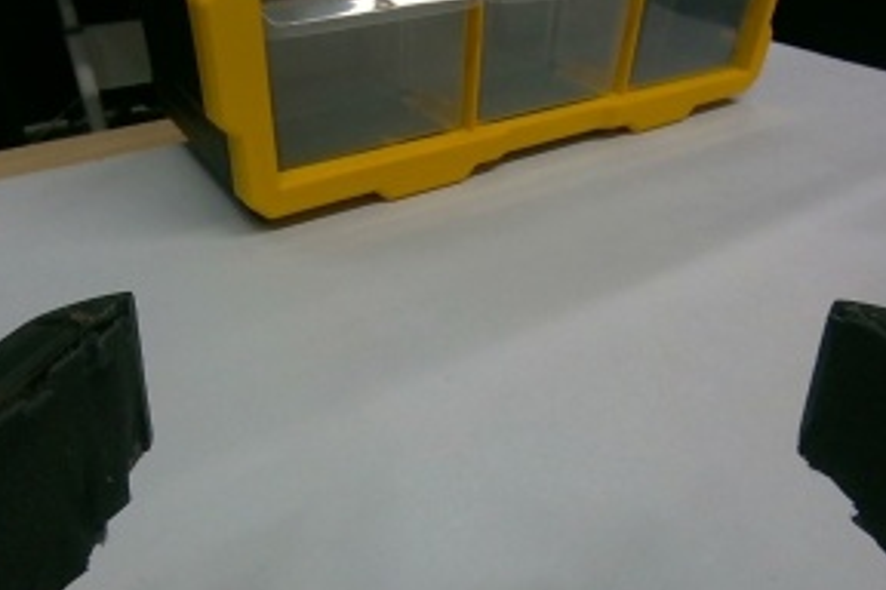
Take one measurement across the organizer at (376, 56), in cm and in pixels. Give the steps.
Real span ≈ 40.8 cm
Edge pixels: (155, 73), (758, 73)
Apparent span = 758 - 155 = 603 px
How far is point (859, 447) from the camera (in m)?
0.07
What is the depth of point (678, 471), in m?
0.21
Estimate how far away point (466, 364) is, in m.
0.25
